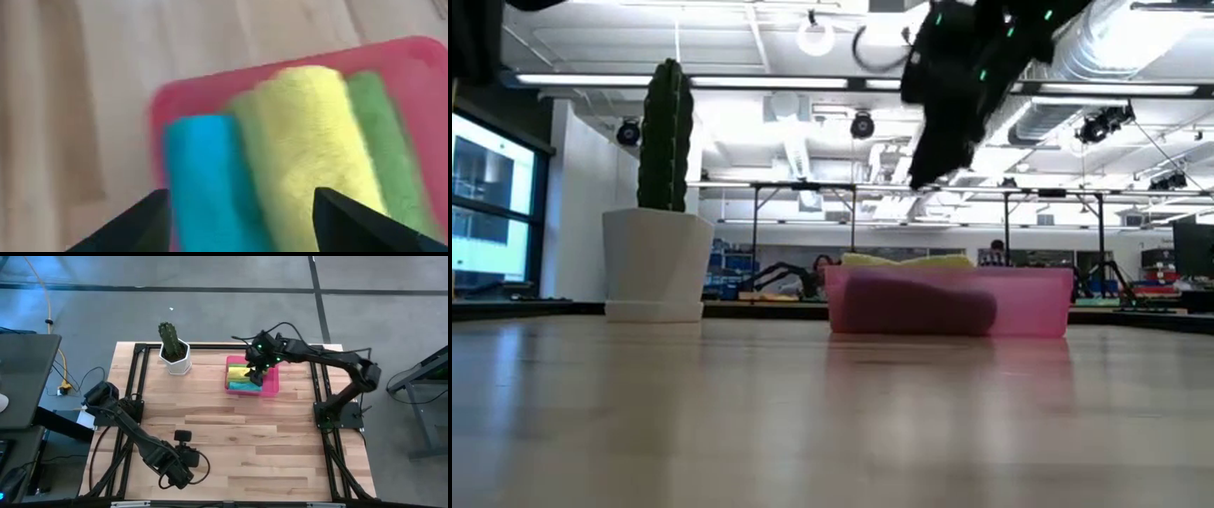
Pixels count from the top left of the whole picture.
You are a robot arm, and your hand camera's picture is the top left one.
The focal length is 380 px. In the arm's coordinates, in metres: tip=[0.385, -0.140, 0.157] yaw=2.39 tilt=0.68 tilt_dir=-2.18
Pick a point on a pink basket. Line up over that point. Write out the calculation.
Pink basket: pixel (436, 52)
Going straight down, the gripper lands at: (247, 233)
Gap right in the image: about 0.145 m
Gap up in the image: about 0.134 m
Image right, in the arm's axes = (cos(yaw), sin(yaw)) = (cos(2.39), sin(2.39)) = (-0.731, 0.683)
Image up, in the arm's axes = (-sin(yaw), cos(yaw)) = (-0.683, -0.731)
Move = gap right * image right + gap up * image up = 0.145 * (-0.731, 0.683) + 0.134 * (-0.683, -0.731) = (-0.198, 0.001) m
Goal = tip + move = (0.385, -0.140) + (-0.198, 0.001) = (0.187, -0.139) m
Length of the move = sqrt((-0.198)^2 + 0.001^2) = 0.198 m
Lined up before moving (within 0.02 m)? 0.198 >= 0.02, so no
